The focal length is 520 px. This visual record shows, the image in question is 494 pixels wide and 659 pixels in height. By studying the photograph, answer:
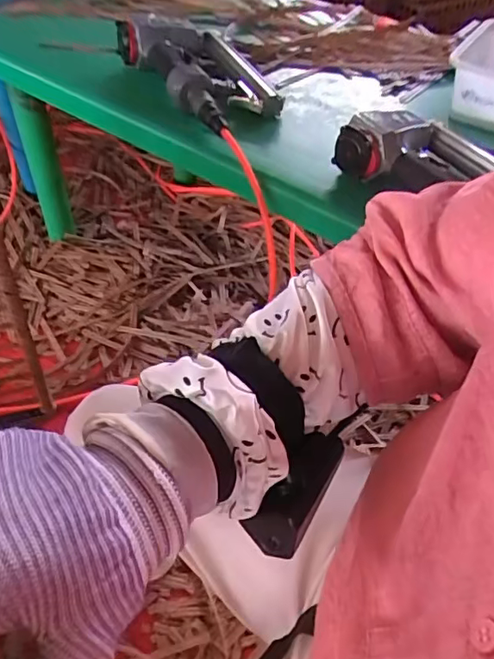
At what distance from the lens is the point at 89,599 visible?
0.565 feet

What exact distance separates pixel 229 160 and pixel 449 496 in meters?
0.517

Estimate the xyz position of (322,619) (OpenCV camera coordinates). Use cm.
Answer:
(4.0, 15.2, 26.8)

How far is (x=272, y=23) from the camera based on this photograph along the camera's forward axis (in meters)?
0.887

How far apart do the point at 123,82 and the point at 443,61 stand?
482 mm

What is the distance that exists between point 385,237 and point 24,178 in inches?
47.56

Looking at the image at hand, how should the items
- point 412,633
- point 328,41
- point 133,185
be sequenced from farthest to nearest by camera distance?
point 133,185, point 328,41, point 412,633

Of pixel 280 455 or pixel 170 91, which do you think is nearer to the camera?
pixel 280 455

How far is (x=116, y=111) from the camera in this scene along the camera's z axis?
70.6 centimetres

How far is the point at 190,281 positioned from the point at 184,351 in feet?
0.580

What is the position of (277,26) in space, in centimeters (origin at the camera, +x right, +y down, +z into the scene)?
(5.0, -49.9, 88.0)

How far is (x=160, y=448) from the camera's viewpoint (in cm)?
21.3

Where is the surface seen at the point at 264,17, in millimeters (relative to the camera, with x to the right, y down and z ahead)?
(29, -528, 907)

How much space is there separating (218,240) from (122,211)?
28.2 centimetres

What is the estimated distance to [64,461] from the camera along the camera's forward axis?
0.637ft

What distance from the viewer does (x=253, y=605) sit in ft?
1.401

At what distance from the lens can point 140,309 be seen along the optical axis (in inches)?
43.99

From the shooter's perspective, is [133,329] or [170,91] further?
[133,329]

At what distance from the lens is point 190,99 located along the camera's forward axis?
2.155 ft

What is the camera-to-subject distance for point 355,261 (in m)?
0.280

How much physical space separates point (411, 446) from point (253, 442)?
0.259ft

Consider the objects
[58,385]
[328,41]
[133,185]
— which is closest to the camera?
[328,41]

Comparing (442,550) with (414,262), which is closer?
(442,550)
